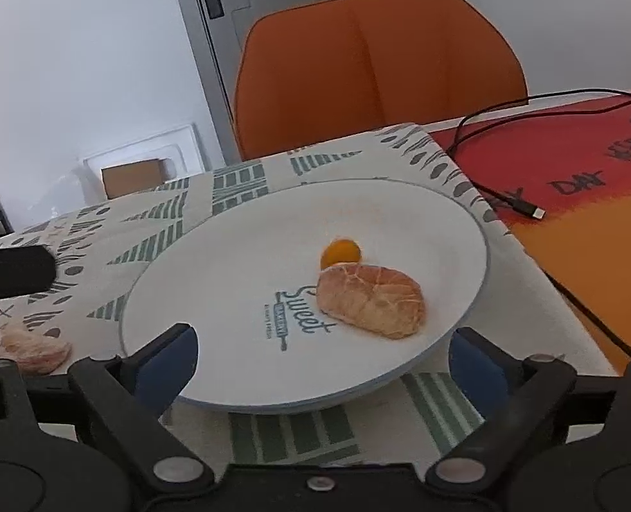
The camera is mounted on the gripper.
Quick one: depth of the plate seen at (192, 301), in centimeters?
I'd say 29.2 cm.

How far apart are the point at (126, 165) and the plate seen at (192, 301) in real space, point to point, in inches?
Looks like 61.1 in.

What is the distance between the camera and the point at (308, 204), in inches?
The point at (308, 204) sits about 13.3 in away.

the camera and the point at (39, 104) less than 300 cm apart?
yes

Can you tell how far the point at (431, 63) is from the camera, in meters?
The camera is 0.739 m from the point at (431, 63).

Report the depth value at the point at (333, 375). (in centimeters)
It's 23.1 cm away.

